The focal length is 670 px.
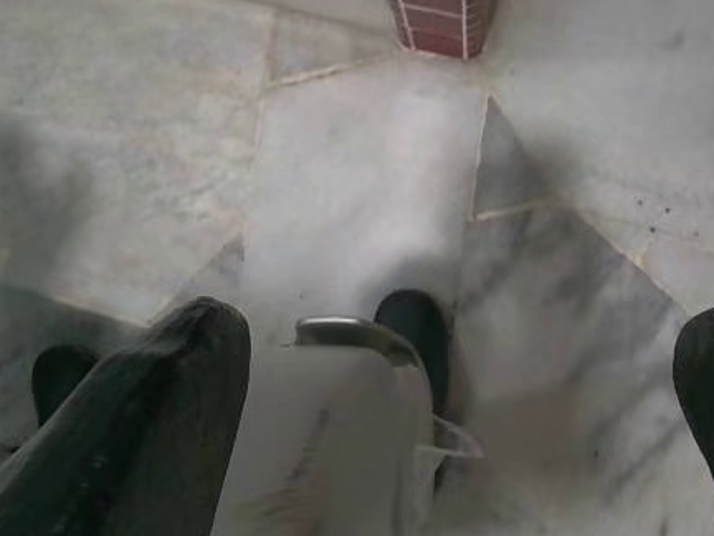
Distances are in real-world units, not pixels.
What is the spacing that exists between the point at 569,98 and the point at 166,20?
15.17 inches

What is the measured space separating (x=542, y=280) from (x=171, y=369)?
55.8 centimetres

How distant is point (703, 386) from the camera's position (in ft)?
0.296

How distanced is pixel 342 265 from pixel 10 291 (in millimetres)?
334

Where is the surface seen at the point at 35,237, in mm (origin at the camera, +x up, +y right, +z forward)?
(29, -314, 684)

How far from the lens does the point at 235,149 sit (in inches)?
25.53

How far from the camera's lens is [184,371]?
0.076 meters

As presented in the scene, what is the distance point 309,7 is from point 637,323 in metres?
0.407

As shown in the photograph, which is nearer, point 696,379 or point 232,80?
point 696,379

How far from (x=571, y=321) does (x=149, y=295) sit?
399 millimetres

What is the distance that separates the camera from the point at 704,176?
577mm

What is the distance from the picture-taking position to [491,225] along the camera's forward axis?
0.607 m

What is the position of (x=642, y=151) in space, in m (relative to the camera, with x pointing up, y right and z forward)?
(0.104, 0.255, 0.586)

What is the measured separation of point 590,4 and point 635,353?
0.314 m

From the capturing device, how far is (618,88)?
23.17 inches

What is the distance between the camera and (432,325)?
0.598 m

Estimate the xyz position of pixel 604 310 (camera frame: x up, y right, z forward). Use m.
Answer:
(-0.039, 0.223, 0.590)

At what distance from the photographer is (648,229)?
23.03 inches

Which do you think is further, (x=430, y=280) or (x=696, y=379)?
(x=430, y=280)

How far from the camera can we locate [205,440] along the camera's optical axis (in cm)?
8.6
